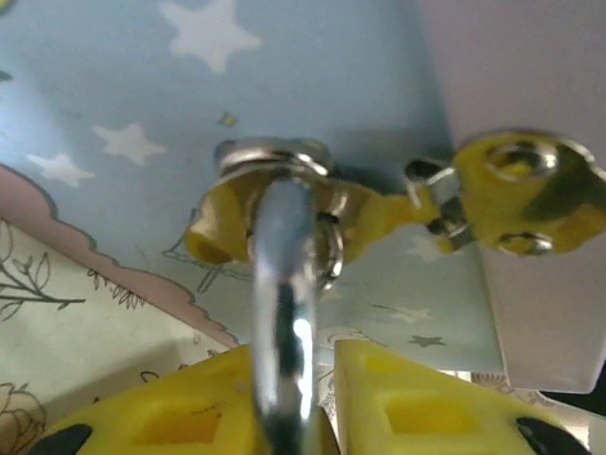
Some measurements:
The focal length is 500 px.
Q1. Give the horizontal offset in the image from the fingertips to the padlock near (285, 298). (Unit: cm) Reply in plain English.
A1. Approximately 0.2 centimeters left.

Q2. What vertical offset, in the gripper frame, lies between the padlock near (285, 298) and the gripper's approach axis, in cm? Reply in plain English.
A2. That's 3.9 centimeters up, gripper frame.

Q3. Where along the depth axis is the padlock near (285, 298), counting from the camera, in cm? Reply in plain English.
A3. Depth: 5.0 centimeters.

